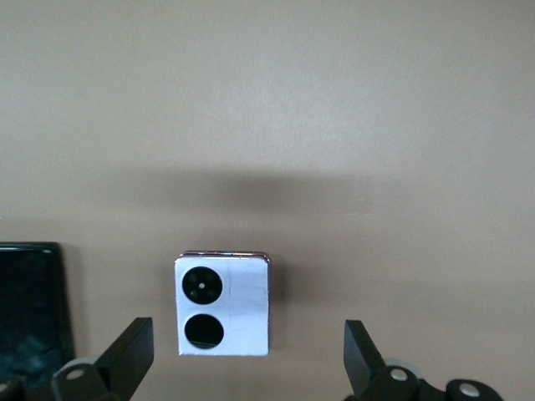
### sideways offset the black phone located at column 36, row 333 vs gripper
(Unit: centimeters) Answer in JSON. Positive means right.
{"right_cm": -19.3}

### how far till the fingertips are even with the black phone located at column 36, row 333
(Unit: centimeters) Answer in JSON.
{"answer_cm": 11.0}

